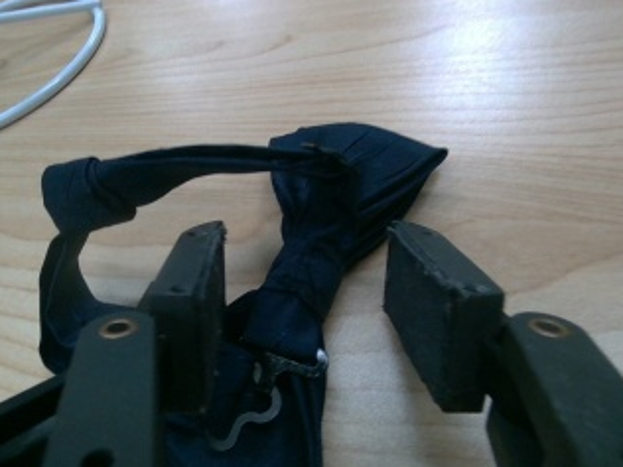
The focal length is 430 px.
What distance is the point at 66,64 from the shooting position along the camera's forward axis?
213 millimetres

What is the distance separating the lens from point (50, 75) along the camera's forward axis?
210 mm

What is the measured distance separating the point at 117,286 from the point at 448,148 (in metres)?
0.115

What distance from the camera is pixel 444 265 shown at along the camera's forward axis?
7.8cm

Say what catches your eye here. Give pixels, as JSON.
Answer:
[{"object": "dark bow tie", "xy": [349, 180]}]

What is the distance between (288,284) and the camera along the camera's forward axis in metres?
0.096

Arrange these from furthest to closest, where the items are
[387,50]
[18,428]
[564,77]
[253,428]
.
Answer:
1. [387,50]
2. [564,77]
3. [253,428]
4. [18,428]

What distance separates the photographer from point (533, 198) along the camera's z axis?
128 mm

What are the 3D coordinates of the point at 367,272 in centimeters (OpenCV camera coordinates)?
(1.3, 1.0, 10.6)

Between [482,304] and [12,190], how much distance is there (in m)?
0.180

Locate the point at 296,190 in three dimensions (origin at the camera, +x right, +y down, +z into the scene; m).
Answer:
(-0.004, -0.011, 0.110)

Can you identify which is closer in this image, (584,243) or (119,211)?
(119,211)

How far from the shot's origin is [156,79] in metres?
0.191

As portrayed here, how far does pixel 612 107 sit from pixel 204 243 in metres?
0.134

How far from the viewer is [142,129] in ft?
0.568

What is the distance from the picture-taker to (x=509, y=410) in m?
0.067

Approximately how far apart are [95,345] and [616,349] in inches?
4.32

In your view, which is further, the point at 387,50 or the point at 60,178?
the point at 387,50
